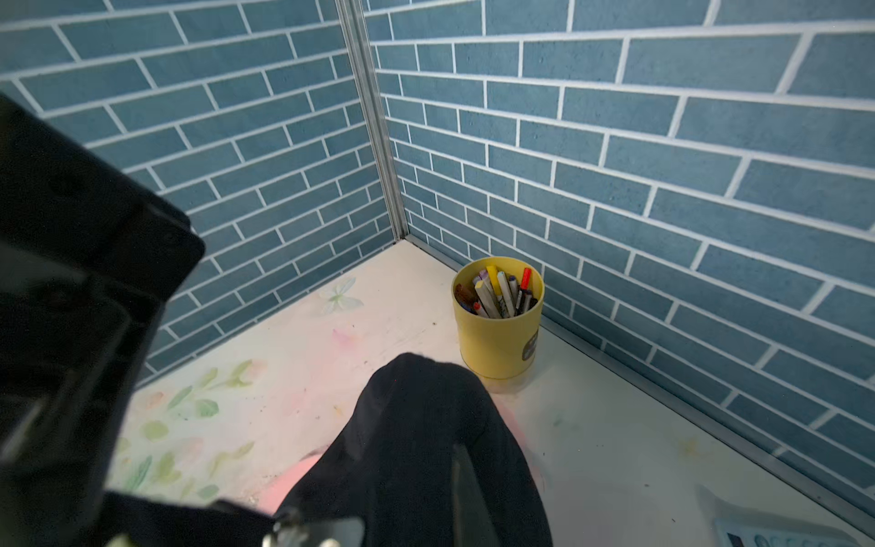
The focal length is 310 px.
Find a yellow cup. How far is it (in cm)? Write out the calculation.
Position in the image: (496, 343)
Edges: (454, 312), (539, 322)
Size in pixels = √((539 − 454)² + (322 − 312)²) = 86 px
Real size ≈ 10.4 cm
Distance = focal length × real size ÷ size in pixels = 310 × 10.4 ÷ 86 = 37.5 cm
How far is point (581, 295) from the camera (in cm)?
48.5
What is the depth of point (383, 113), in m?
0.67
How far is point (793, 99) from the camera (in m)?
0.23
